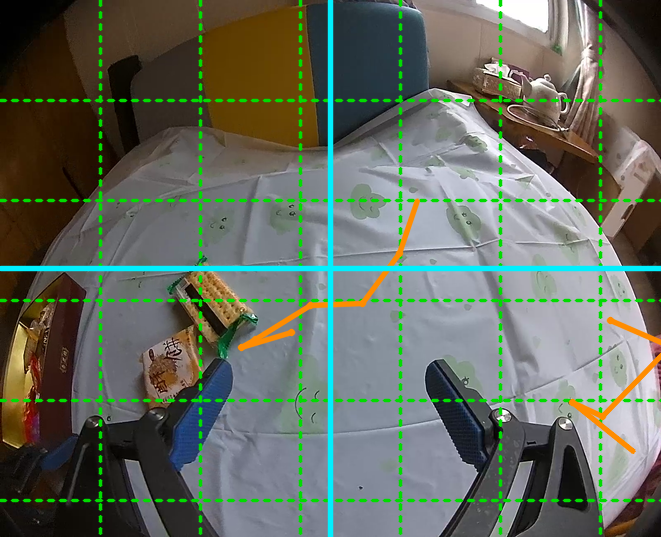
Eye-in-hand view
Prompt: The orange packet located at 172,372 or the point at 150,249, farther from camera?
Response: The point at 150,249.

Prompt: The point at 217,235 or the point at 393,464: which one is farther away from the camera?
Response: The point at 217,235.

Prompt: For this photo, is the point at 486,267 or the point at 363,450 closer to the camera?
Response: The point at 363,450.

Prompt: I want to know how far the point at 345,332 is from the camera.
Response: About 0.211 metres.

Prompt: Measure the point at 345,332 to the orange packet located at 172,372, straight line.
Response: About 0.155 metres.

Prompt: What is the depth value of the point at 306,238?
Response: About 0.272 metres.

